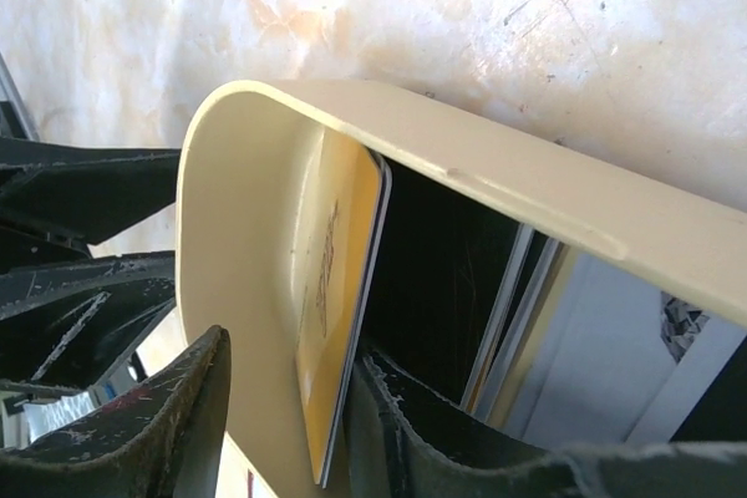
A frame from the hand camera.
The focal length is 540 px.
Should the camera swing left or right to carry the tan dish at (728, 262) away from the centre of the view? Answer: left
Using clock directions with 12 straight ahead, is the tan dish at (728, 262) nearer 9 o'clock or 3 o'clock for someone in front of the camera facing it? Answer: 9 o'clock
